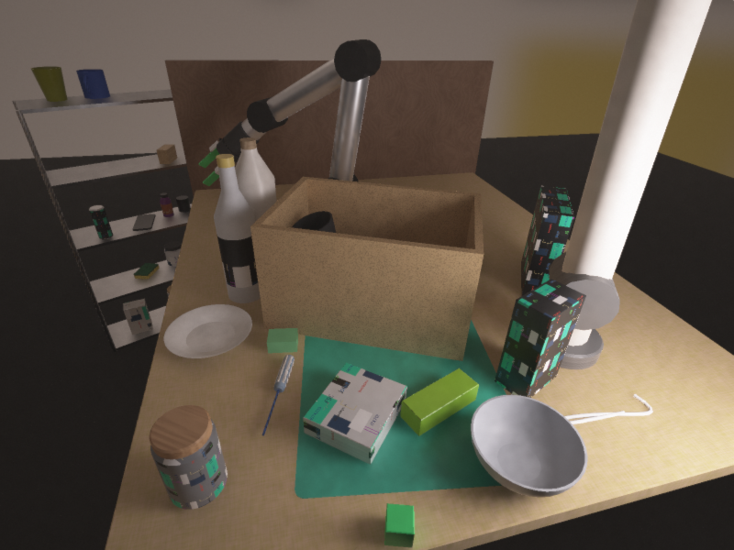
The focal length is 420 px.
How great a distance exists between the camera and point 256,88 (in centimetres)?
130.6

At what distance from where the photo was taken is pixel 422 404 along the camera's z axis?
2.019 ft

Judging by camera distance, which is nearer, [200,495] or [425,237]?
[200,495]

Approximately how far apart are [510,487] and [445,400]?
0.149 m

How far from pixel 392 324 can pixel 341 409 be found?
18.9 cm

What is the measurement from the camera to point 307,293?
74.2 cm

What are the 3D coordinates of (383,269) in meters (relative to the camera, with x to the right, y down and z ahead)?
(0.028, -0.010, 0.681)

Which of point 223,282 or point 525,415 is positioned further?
point 223,282

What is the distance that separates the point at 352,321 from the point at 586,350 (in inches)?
16.29

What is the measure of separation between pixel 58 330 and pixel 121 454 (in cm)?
92.6

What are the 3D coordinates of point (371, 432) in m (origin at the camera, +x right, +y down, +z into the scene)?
(0.006, 0.217, 0.574)

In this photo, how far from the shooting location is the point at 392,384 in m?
0.649

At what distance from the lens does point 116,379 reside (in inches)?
70.22

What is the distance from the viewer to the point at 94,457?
147.4 cm

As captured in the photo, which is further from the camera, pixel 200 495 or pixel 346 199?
pixel 346 199

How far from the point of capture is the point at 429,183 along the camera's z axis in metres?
1.530

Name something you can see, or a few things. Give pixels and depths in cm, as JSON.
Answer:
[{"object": "plate", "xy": [207, 331], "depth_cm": 79.4}, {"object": "jar", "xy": [188, 456], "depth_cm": 46.7}, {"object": "cube", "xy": [399, 525], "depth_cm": 47.3}]

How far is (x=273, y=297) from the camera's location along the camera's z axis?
30.05 inches
